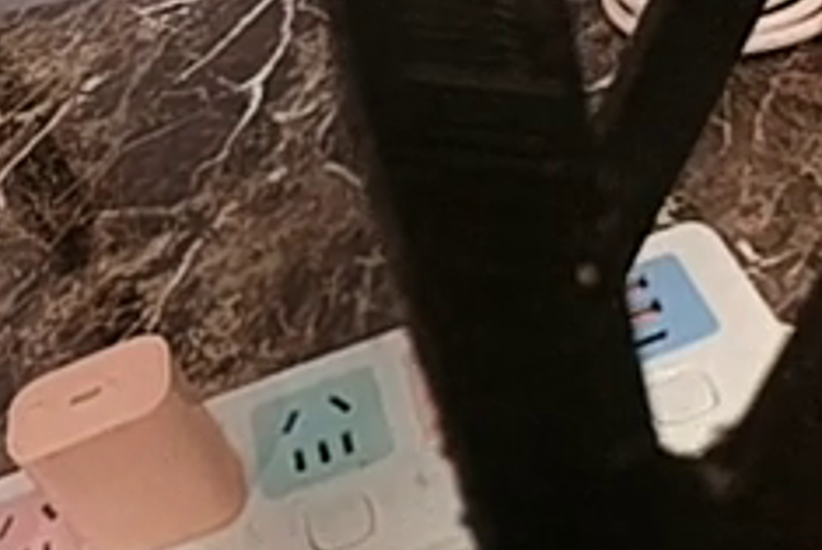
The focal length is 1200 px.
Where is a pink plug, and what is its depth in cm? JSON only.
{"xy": [117, 439], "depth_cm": 25.7}
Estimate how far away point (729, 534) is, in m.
0.06
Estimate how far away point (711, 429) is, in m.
0.26
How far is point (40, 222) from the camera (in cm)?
47.0
